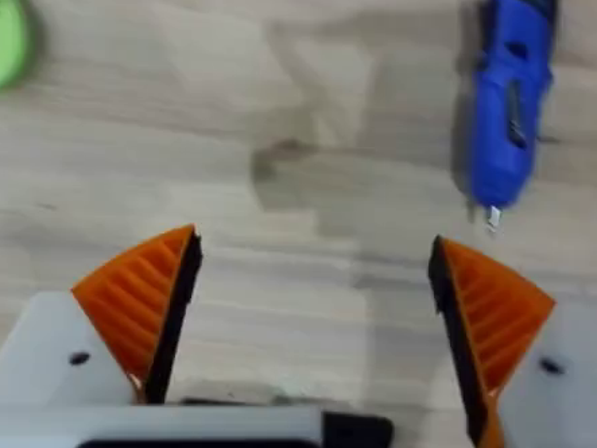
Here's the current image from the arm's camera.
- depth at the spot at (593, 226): 406 millimeters.
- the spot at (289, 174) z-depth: 398 millimeters.
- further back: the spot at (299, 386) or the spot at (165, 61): The spot at (299, 386).
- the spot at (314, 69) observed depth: 378 millimeters.
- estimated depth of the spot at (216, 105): 385 millimeters.
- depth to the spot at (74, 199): 405 millimeters.
